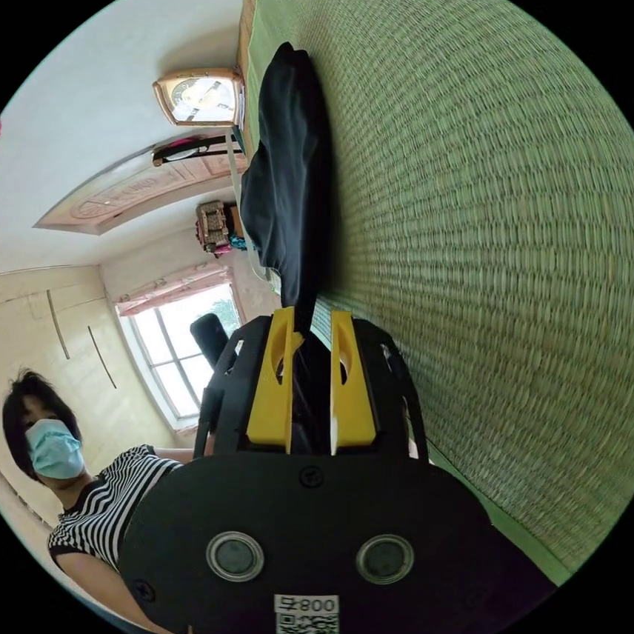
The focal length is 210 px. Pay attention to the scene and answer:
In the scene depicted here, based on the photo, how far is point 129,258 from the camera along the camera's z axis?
2367 mm

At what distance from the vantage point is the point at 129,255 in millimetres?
2359

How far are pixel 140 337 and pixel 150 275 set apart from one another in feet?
3.905

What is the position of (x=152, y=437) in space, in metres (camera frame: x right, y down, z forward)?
(-3.000, 2.202, 2.691)

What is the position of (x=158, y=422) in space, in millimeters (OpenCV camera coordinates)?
(-3067, 2046, 3012)

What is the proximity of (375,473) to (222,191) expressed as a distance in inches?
98.84

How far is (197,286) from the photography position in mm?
2859

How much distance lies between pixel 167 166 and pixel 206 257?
1816 millimetres

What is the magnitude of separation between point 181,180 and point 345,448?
2299mm

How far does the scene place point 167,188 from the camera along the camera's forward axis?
4.836 feet

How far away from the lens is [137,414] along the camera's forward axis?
253.1 centimetres

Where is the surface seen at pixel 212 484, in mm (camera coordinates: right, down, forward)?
(-27, 43, 39)

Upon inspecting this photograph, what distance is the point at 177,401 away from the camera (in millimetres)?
3384

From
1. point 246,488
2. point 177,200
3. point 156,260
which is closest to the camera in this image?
point 246,488

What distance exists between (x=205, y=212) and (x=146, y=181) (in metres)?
0.898

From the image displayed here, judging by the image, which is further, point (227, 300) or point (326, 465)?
point (227, 300)

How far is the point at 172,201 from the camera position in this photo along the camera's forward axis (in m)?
1.641

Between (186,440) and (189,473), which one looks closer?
(189,473)

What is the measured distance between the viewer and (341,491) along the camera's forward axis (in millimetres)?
41

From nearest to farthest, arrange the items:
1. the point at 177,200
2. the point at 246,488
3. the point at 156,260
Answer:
1. the point at 246,488
2. the point at 177,200
3. the point at 156,260

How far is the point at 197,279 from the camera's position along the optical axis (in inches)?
111.88

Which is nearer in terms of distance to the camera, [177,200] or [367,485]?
[367,485]
